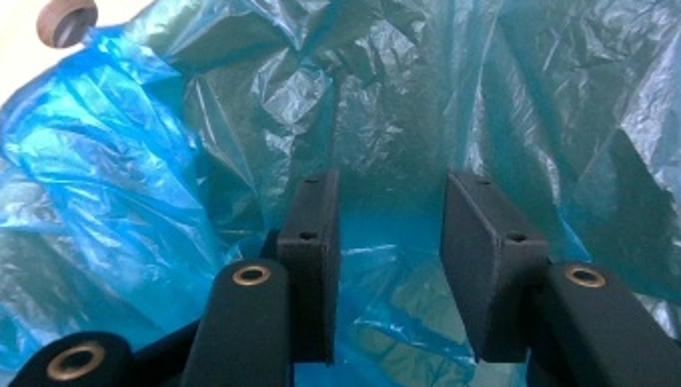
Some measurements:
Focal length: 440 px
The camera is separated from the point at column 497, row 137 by 14.4 cm.
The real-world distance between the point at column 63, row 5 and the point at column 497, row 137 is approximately 35.7 cm.
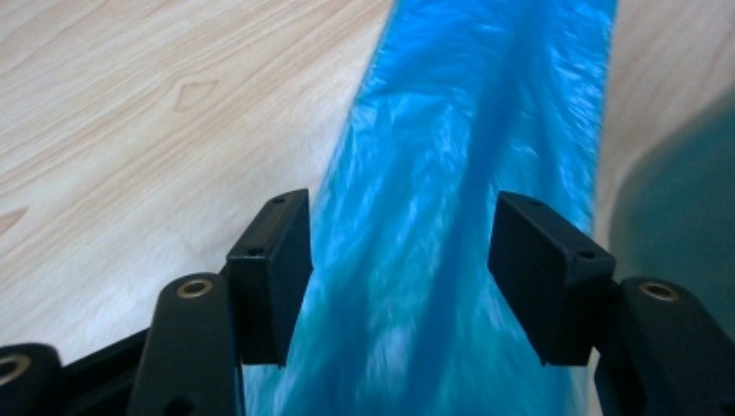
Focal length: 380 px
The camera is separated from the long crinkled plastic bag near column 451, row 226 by 15.0 cm.
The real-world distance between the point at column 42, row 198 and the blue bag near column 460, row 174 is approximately 15.9 cm.
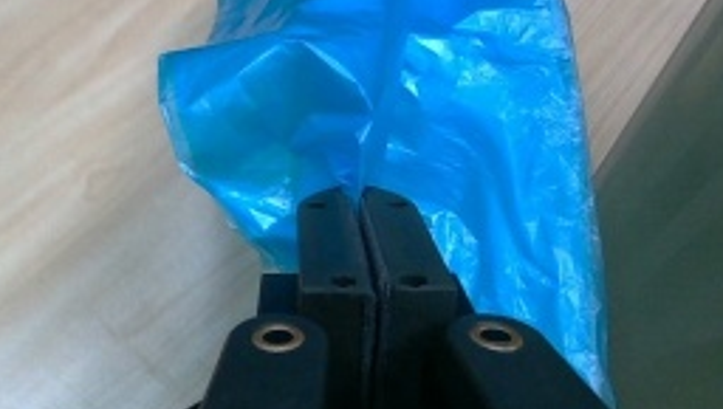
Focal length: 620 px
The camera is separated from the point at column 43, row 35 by 28.4 cm.
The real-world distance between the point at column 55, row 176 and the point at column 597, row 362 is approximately 21.6 cm.
